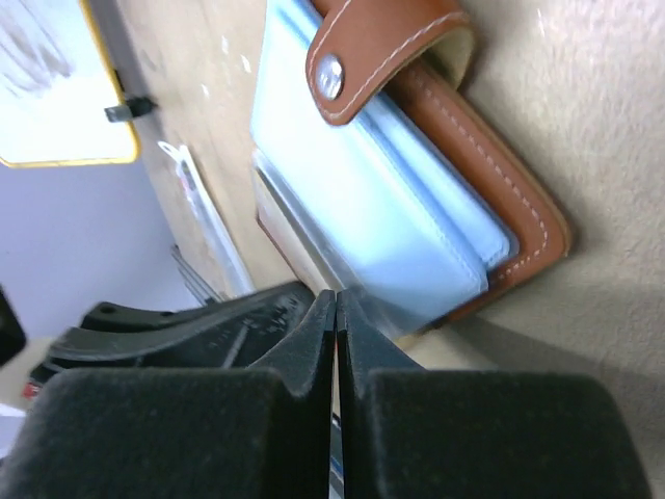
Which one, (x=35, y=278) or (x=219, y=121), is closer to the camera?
(x=219, y=121)

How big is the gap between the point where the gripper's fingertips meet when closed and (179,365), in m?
0.104

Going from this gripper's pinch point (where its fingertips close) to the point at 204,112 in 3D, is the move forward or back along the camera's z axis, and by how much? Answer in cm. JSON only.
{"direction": "forward", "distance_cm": 10.8}

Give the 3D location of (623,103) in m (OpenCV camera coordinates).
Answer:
(0.048, -0.026, 0.068)

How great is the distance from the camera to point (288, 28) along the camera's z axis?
0.105m

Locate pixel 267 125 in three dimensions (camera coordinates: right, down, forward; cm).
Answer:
(-2.5, -4.5, 14.1)

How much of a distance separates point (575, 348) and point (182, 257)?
655 mm

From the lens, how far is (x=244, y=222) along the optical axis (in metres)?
0.283

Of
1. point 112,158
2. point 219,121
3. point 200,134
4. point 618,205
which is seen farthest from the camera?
point 112,158

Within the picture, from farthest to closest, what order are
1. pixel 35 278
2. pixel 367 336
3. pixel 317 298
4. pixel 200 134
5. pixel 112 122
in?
pixel 35 278
pixel 112 122
pixel 200 134
pixel 317 298
pixel 367 336

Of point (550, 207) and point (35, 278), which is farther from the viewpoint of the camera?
point (35, 278)

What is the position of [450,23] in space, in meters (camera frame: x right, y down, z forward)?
(0.021, -0.043, 0.075)

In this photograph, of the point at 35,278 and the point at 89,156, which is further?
the point at 35,278

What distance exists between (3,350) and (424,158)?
221 mm

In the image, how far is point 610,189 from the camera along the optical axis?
7.6 centimetres

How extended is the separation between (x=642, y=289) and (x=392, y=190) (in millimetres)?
56

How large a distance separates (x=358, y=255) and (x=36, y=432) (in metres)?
0.105

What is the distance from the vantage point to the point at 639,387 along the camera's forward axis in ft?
0.285

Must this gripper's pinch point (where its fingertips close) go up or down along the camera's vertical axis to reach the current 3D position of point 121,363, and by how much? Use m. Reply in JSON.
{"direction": "down", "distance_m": 0.036}

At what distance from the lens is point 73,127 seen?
392 millimetres

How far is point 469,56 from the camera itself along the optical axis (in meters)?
0.084

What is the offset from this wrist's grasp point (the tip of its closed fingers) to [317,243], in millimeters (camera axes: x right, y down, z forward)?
(-7, -20, 2)

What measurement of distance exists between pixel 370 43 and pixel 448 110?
22 mm

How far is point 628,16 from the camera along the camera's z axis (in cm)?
6.3

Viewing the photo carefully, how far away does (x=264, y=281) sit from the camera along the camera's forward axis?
0.301 metres

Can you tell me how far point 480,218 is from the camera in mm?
88
